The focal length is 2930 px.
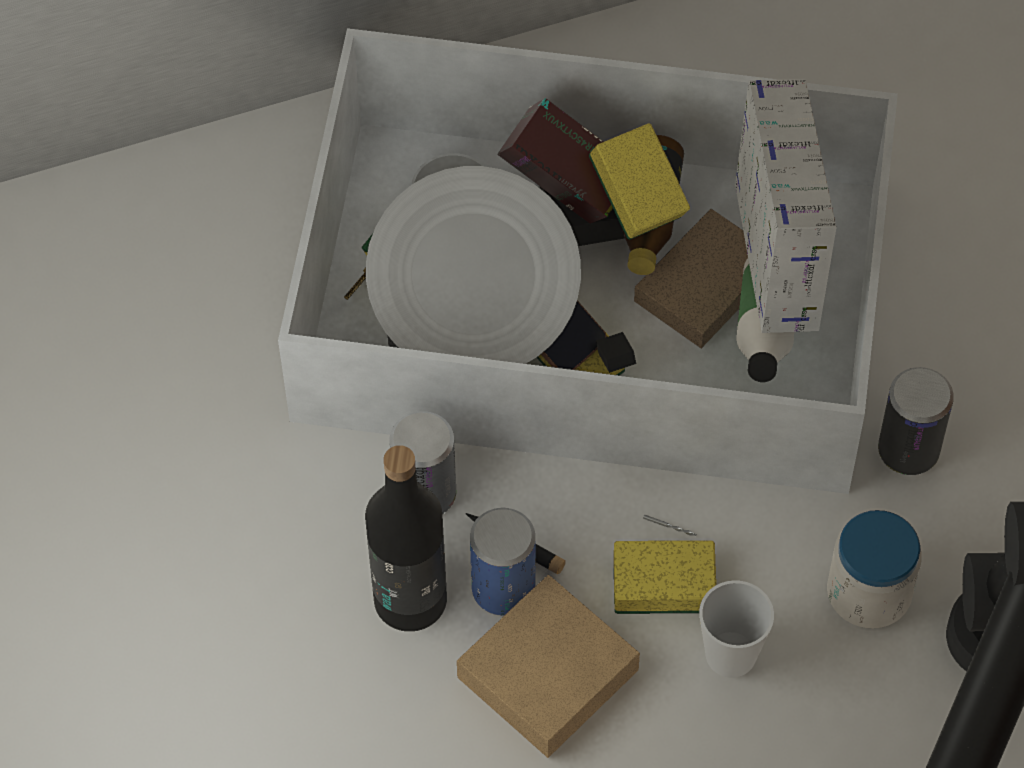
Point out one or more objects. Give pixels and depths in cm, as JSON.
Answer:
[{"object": "can", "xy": [915, 421], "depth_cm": 299.7}, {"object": "block", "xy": [616, 352], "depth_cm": 309.7}]

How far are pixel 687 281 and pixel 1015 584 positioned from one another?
0.666 metres

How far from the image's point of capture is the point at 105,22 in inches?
122.79

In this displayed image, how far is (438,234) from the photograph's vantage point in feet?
10.188

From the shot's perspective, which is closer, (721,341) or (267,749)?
(267,749)

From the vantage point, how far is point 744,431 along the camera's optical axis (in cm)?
300.7

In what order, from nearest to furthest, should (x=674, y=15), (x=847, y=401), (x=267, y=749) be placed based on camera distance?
(x=267, y=749) < (x=847, y=401) < (x=674, y=15)

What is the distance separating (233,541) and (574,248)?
1.551ft

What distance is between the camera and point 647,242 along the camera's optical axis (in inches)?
124.21

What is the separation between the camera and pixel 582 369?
312.1 cm

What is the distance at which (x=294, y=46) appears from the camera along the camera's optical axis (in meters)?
3.267

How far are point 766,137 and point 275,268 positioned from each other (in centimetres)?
58.5

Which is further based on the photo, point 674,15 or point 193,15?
point 674,15

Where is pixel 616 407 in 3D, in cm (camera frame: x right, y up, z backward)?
(10.7, -2.4, -300.4)

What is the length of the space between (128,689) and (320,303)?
1.592 ft

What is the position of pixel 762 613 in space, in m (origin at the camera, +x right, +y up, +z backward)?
(0.252, -0.231, -2.943)

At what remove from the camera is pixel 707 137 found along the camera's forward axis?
10.652 ft

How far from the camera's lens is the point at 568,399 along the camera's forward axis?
9.857 ft
